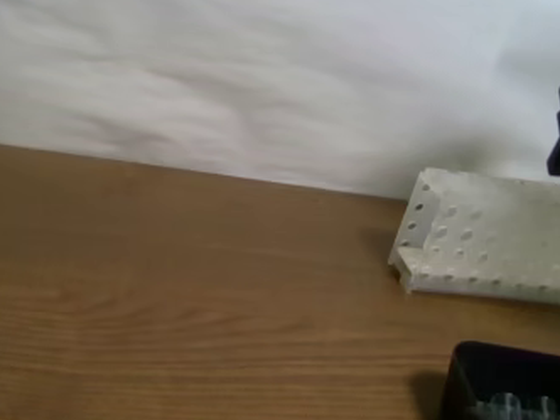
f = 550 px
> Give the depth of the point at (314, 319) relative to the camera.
0.431 m
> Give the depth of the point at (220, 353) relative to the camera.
0.371 m
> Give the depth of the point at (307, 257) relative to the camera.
0.514 m
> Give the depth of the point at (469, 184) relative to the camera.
0.496 m
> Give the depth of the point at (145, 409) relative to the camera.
0.312 m
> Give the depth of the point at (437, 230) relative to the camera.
0.479 m
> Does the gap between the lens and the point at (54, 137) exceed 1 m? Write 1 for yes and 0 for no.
0
